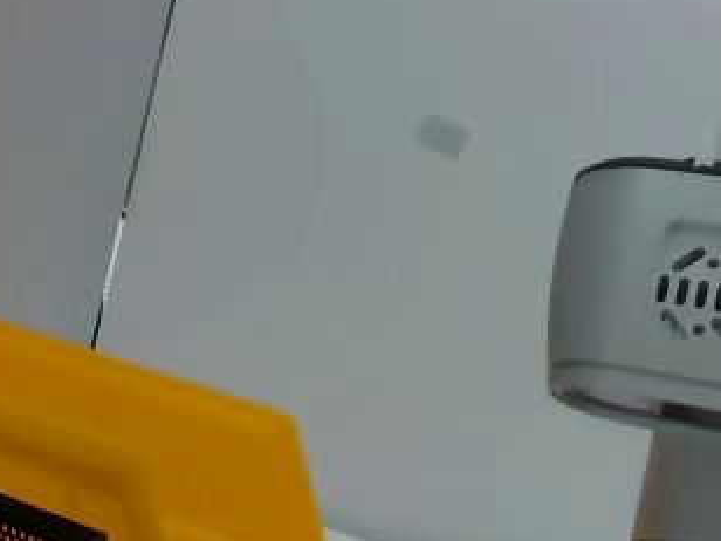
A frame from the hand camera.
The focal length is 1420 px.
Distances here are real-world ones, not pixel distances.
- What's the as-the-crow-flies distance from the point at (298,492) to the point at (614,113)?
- 0.37 meters
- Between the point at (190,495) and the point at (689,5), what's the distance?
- 0.44 meters
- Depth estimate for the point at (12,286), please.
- 0.83 meters
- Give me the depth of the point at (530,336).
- 0.88 meters
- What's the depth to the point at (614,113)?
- 0.86 meters
